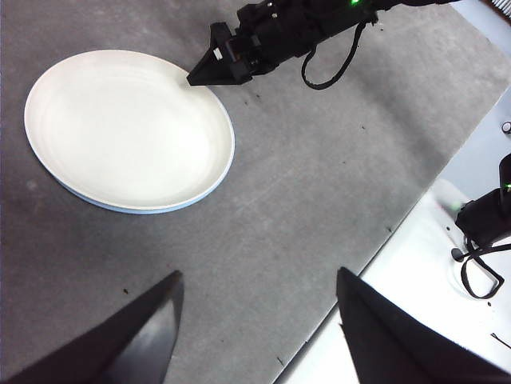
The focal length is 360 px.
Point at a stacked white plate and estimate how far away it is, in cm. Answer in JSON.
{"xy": [128, 129], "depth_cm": 40.0}
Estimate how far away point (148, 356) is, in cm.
9.3
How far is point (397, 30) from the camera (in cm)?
69.6
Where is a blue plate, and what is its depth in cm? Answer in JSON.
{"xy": [104, 205], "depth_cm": 34.8}
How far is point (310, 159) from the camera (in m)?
0.478
